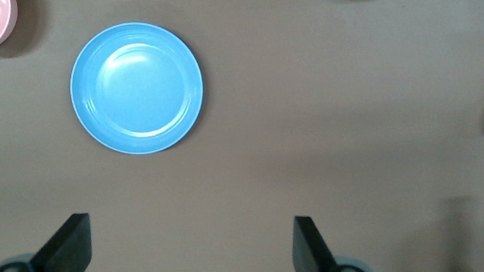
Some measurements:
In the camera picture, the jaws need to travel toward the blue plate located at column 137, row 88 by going up.
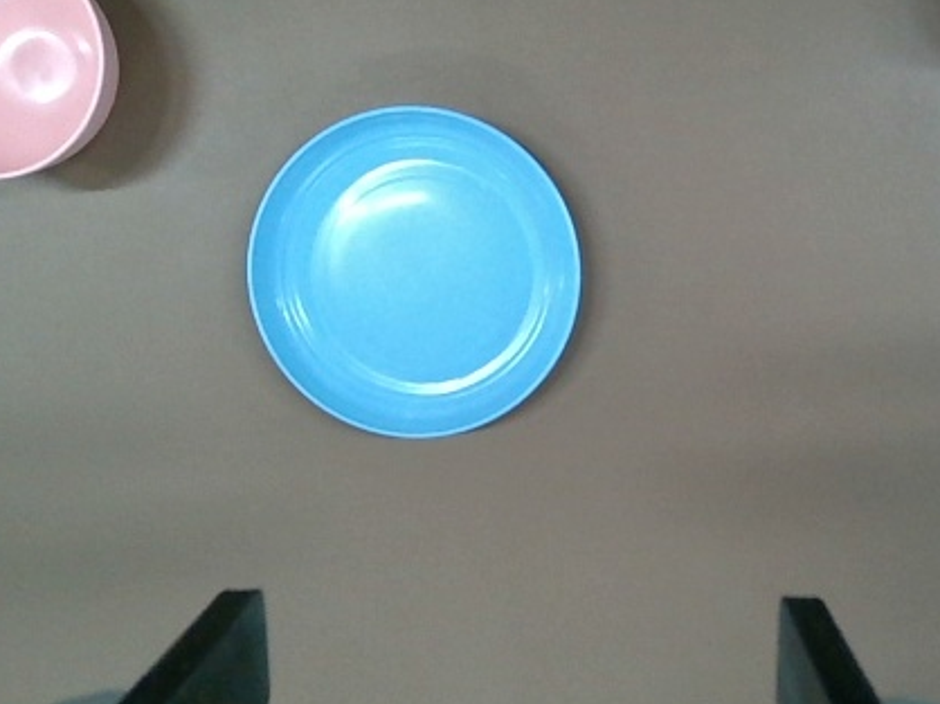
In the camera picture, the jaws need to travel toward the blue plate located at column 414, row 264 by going up.
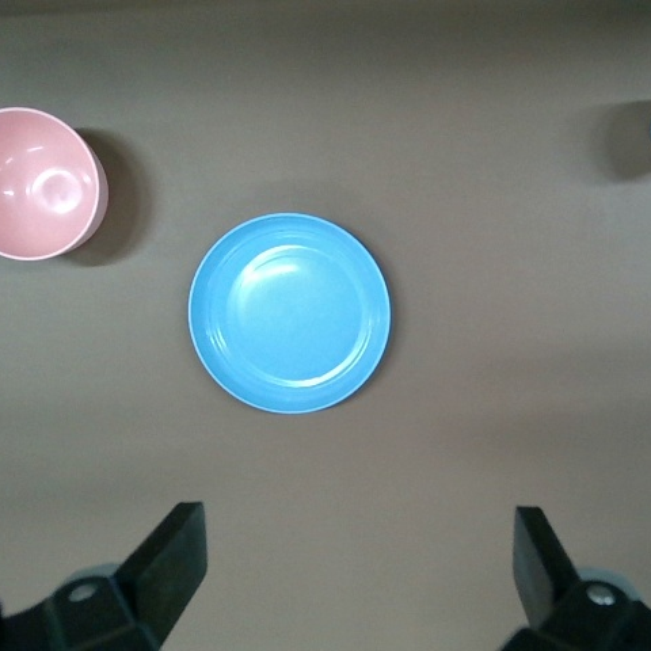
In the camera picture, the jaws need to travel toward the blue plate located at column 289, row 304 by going up.
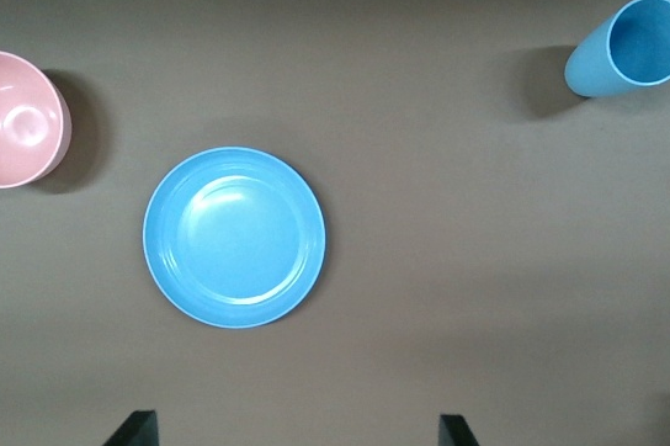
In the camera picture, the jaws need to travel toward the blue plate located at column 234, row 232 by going up.
